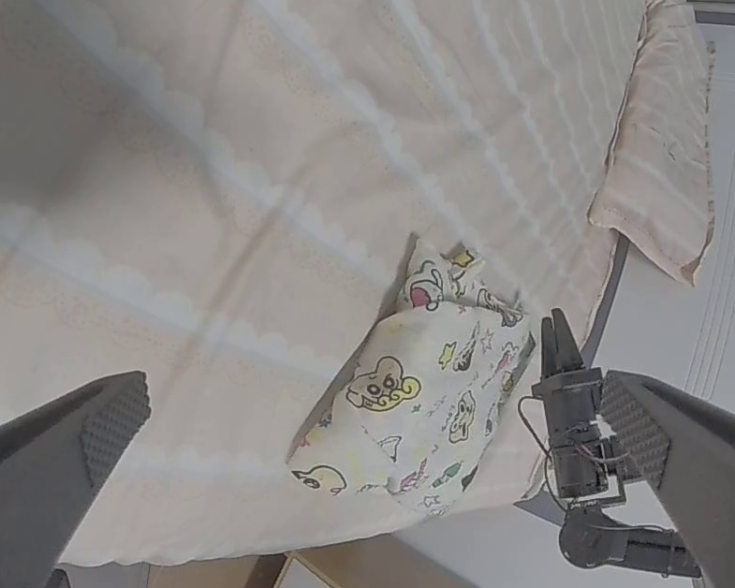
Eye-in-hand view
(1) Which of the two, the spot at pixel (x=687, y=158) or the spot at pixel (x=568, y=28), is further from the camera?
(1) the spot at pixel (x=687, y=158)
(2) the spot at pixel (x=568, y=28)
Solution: 1
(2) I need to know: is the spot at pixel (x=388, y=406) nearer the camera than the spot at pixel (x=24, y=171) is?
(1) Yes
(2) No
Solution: 2
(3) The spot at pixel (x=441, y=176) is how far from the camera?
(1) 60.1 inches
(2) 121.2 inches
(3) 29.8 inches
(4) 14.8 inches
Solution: 4
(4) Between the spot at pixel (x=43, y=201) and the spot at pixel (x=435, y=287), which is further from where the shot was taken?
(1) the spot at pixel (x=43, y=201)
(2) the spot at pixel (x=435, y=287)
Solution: 2
